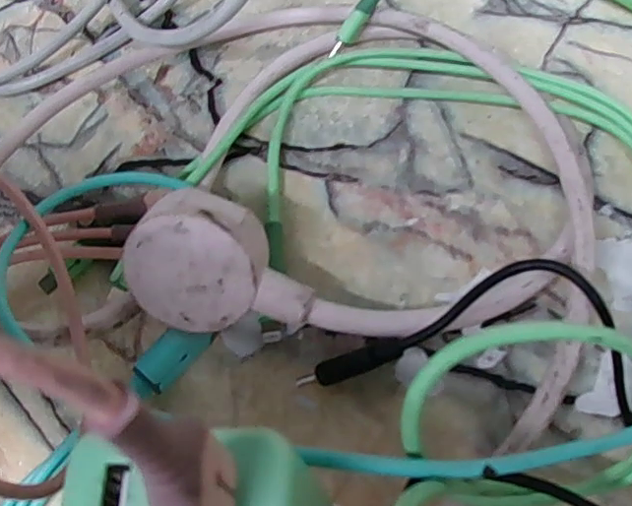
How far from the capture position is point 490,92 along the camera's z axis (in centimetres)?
21.9

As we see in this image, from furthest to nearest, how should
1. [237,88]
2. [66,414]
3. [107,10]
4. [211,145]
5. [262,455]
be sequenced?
[107,10], [237,88], [211,145], [66,414], [262,455]

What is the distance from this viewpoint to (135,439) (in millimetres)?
68

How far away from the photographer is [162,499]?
78 millimetres

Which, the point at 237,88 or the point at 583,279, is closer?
the point at 583,279

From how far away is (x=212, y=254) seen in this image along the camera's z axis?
0.526 feet

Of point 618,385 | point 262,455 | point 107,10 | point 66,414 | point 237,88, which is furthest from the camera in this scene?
point 107,10

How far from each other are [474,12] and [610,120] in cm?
7.1

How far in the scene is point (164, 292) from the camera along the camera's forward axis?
0.167 m

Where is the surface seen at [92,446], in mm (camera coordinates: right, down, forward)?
(-37, 31, 101)

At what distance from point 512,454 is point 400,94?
0.128 meters

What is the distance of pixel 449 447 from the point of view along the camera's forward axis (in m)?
0.165

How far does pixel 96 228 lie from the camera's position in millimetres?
210

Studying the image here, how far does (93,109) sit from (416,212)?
0.140m

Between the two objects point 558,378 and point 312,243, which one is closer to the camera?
point 558,378

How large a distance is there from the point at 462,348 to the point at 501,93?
4.05 inches

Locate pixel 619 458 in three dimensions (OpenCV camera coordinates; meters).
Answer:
(0.080, 0.052, 0.154)

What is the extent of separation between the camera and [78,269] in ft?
0.694

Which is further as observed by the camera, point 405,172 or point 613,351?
point 405,172

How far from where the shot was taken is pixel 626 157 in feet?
0.647

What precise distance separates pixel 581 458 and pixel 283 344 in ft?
0.289

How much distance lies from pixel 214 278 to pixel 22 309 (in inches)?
3.65

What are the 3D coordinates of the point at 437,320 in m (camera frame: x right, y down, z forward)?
(0.032, 0.017, 0.171)
